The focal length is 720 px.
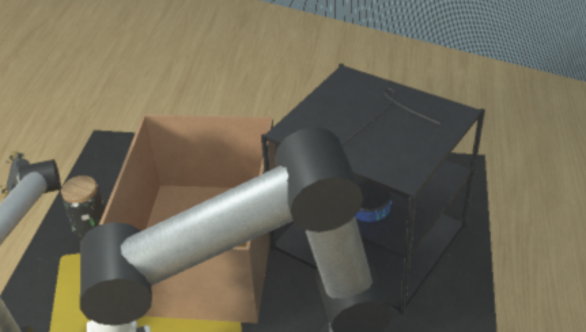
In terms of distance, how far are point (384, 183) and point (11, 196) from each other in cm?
65.8

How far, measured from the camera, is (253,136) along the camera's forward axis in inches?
65.12

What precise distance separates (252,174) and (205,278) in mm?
404

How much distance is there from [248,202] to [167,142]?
0.681m

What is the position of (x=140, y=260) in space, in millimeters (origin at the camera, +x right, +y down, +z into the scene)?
(-226, 140, 1062)

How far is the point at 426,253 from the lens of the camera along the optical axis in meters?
1.577

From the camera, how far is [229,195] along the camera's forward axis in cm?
107.2

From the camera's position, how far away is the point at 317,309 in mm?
1488

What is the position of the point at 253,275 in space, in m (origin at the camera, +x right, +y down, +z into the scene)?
(-0.076, 0.211, 1.389)

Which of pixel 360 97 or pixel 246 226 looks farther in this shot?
pixel 360 97

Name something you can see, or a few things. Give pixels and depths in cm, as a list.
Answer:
- can [373,203]: 142.6 cm
- jar [83,204]: 158.0 cm

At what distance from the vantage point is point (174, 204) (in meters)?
1.730

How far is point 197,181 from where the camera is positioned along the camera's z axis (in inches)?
69.45

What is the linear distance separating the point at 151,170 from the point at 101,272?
0.685 meters

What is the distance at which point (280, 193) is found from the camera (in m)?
1.050

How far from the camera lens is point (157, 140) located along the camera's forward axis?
1.688 m
